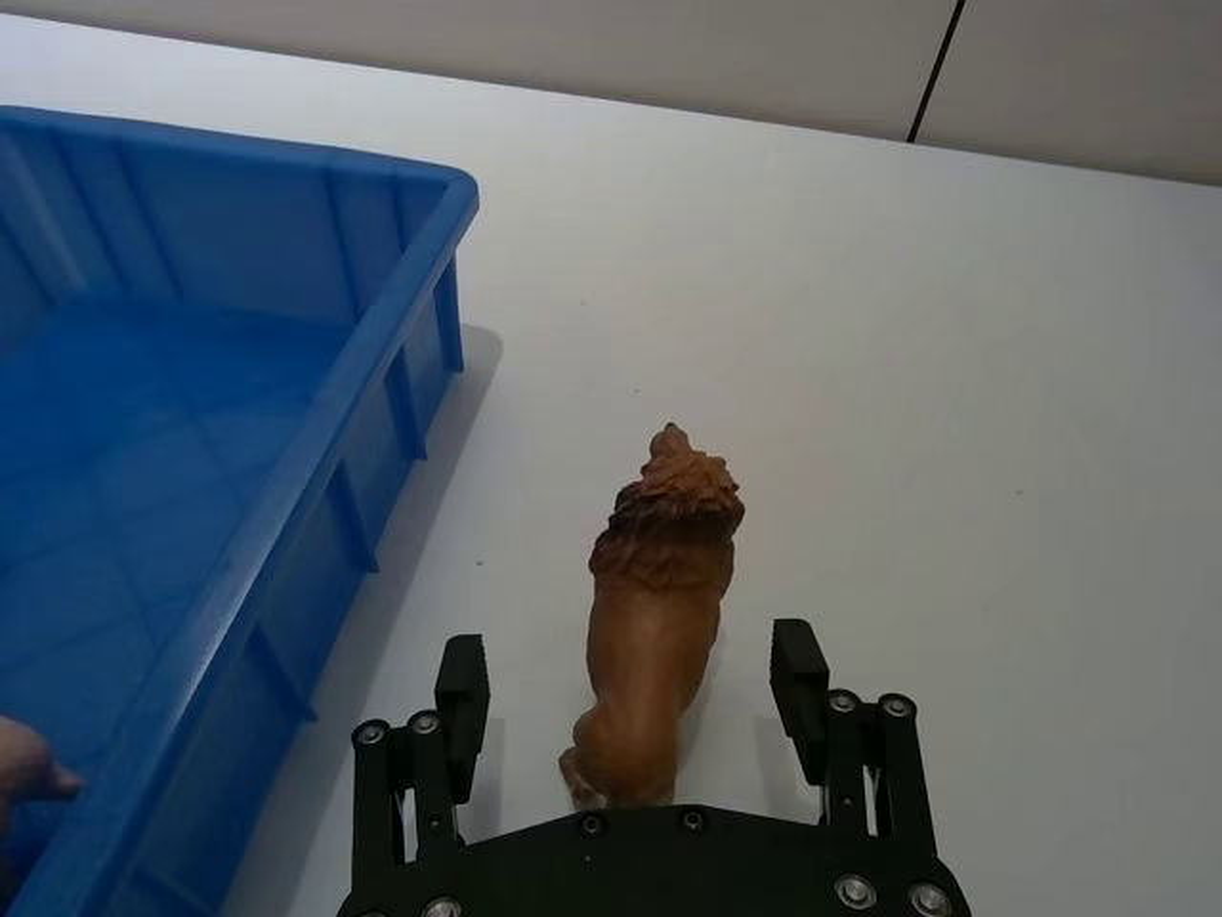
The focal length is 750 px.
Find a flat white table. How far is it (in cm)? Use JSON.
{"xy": [993, 344], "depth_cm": 32.1}
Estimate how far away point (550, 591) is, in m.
0.226
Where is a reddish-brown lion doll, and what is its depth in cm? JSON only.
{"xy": [659, 575], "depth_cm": 16.7}
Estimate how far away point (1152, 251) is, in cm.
37.8
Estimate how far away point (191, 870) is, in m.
0.147
